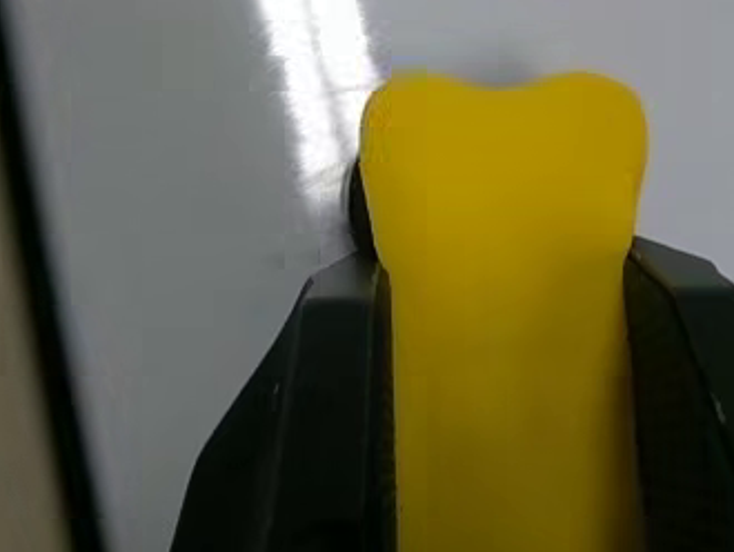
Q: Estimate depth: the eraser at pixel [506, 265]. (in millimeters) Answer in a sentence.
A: The distance from the camera to the eraser at pixel [506, 265] is 91mm.
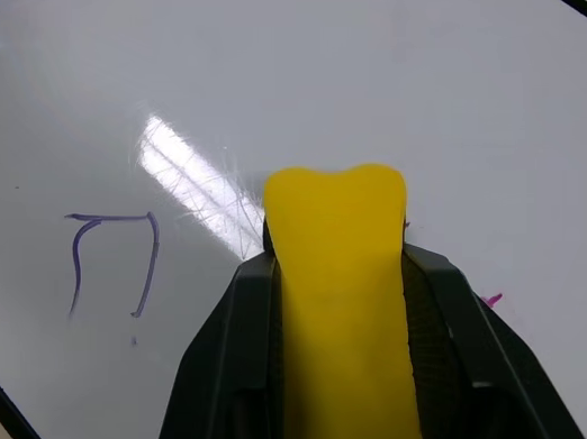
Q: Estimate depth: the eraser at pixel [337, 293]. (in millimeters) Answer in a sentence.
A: The distance from the camera to the eraser at pixel [337, 293] is 89mm.
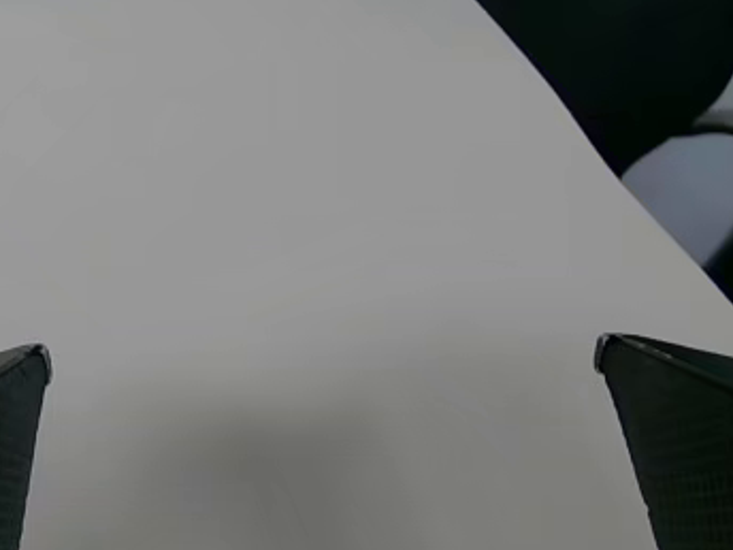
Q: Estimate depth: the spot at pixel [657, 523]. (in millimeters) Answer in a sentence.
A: The distance from the camera to the spot at pixel [657, 523] is 95mm.
